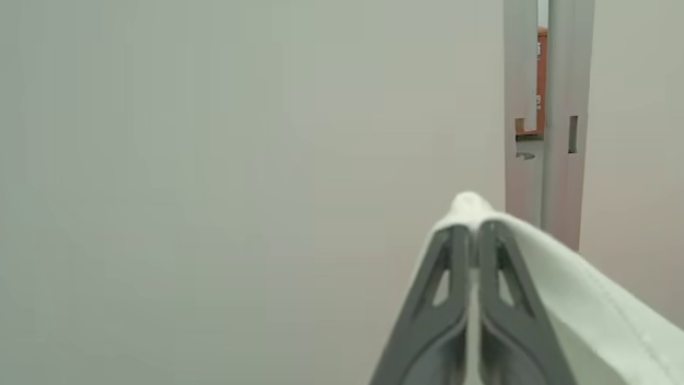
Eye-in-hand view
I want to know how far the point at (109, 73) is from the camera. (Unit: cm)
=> It's roughly 41.6 cm from the lens.
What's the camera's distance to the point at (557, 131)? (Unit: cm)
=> I'd estimate 44.3 cm.
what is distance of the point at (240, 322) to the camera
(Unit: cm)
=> About 47.9 cm.
